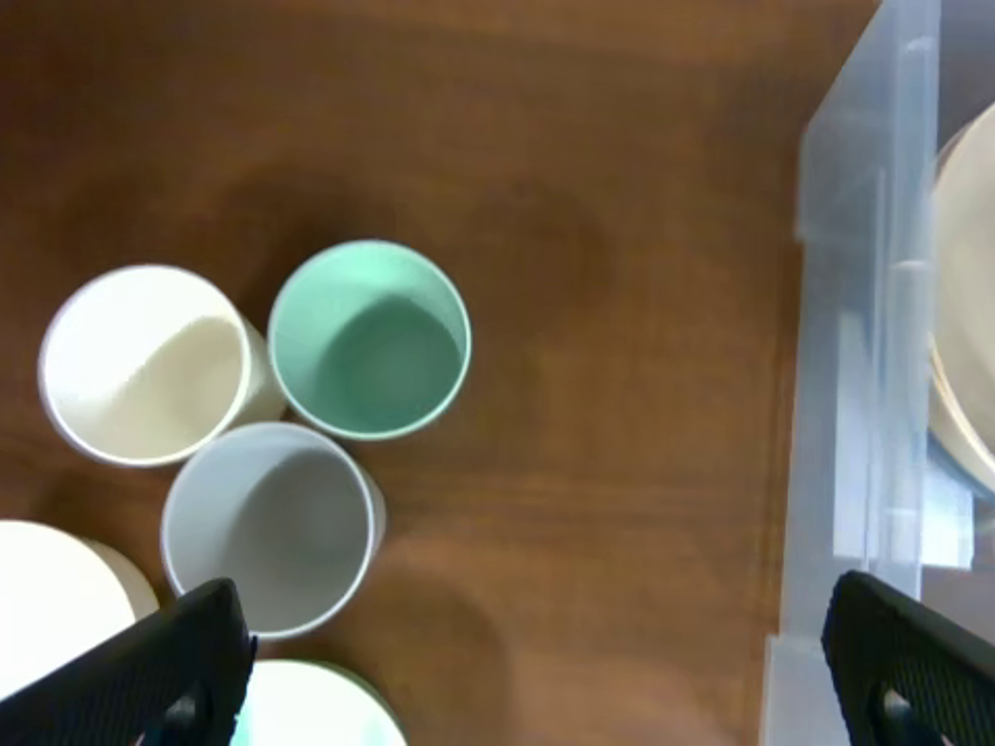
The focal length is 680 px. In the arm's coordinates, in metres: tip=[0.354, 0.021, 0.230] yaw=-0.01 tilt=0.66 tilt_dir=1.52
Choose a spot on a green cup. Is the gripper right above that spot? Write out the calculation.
Green cup: pixel (370, 320)
Where the gripper would land: (524, 542)
Gap right in the image ≈ -0.078 m
Gap up in the image ≈ 0.107 m
Image right, in the arm's axes = (cos(yaw), sin(yaw)) = (cos(-0.01), sin(-0.01)) = (1.000, -0.010)
Image up, in the arm's axes = (-sin(yaw), cos(yaw)) = (0.010, 1.000)
Move = gap right × image right + gap up × image up = -0.078 × (1.000, -0.010) + 0.107 × (0.010, 1.000) = (-0.077, 0.108) m
New position = tip + move = (0.354, 0.021) + (-0.077, 0.108) = (0.277, 0.129) m
Distance to move = √((-0.077)² + 0.108²) = 0.133 m
Lined up (within 0.02 m)? 0.133 ≥ 0.02, so no
